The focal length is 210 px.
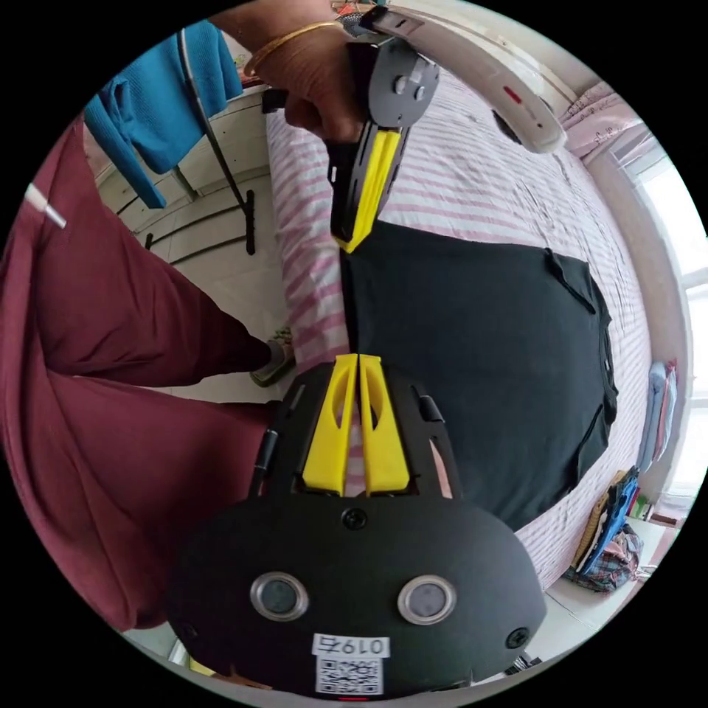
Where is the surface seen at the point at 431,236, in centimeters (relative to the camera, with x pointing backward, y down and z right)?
(-22.2, -15.4, 9.3)

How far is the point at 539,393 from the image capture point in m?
0.23

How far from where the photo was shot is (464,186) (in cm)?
25.5

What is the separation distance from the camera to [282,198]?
237mm

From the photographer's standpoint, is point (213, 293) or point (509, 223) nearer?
point (509, 223)

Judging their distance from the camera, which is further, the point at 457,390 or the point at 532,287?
the point at 532,287

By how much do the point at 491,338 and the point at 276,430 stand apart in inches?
9.86

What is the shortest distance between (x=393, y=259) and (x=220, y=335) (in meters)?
0.32

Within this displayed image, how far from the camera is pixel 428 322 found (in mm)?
209

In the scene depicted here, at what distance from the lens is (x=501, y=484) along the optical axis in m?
0.21

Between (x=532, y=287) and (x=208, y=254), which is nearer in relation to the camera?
(x=532, y=287)

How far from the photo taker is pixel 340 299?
0.680 feet

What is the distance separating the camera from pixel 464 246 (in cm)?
22.8

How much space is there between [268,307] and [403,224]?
2.168 ft

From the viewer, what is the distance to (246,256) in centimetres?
74.0

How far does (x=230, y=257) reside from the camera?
73.1 cm

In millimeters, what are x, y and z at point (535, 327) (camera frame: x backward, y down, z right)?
(-234, -48, 259)

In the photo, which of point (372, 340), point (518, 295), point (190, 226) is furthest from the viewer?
point (190, 226)

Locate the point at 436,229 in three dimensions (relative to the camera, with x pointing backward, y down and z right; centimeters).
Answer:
(-22.9, -17.1, 10.3)

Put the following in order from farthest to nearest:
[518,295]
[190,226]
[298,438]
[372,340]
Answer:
[190,226]
[518,295]
[372,340]
[298,438]

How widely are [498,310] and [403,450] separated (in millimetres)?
248

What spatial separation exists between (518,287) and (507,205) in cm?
19.7

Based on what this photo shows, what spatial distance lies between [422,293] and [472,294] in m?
0.07
